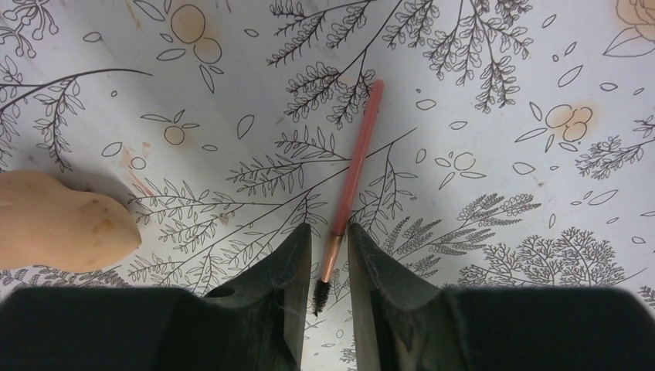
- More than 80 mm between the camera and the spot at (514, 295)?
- No.
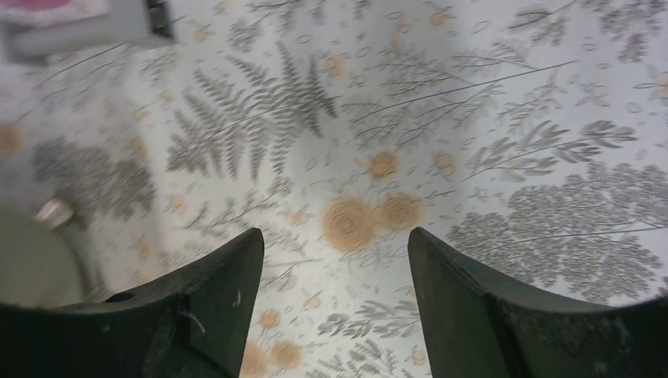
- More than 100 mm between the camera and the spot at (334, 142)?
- Yes.
